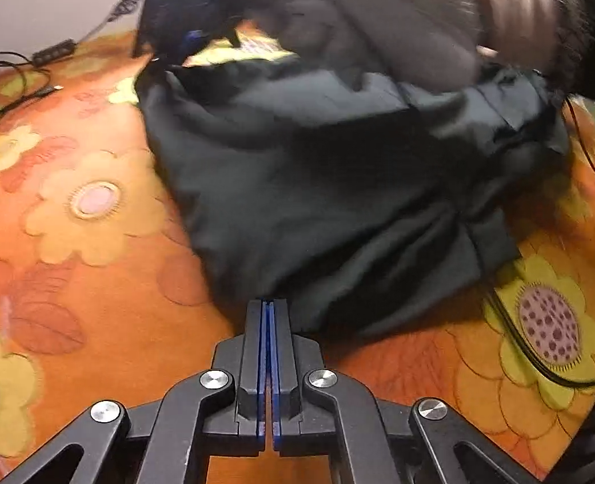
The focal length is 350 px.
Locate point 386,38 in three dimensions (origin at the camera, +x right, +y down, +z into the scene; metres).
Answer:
(0.045, -0.098, 0.146)

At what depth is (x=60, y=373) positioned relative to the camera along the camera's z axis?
11.9 cm

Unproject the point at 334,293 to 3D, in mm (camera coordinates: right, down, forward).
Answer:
(15, 21, 139)

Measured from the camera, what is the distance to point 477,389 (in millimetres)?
134

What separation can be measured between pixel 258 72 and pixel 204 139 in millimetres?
106

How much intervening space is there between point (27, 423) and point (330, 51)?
0.228m

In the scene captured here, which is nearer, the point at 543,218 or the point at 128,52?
the point at 543,218

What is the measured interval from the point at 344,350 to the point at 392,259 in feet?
0.150

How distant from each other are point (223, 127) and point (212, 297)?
106mm

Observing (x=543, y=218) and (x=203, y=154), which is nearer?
(x=203, y=154)

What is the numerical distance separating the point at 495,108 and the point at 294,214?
9.03 inches

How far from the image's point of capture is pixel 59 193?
185mm

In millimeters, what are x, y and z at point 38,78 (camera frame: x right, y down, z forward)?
(-307, -190, 296)

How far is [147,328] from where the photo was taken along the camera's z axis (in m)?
0.140

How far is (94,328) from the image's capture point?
13.6 cm

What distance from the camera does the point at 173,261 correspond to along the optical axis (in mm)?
164

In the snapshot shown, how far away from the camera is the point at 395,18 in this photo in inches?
5.51

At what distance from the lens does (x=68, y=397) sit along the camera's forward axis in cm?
11.3

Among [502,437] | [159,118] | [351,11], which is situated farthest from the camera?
[159,118]

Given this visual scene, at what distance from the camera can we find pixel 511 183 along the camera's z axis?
201 millimetres

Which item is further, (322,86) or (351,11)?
(322,86)

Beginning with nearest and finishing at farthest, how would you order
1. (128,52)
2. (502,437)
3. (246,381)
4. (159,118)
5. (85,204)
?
1. (246,381)
2. (502,437)
3. (85,204)
4. (159,118)
5. (128,52)

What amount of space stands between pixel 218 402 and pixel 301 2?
175 mm
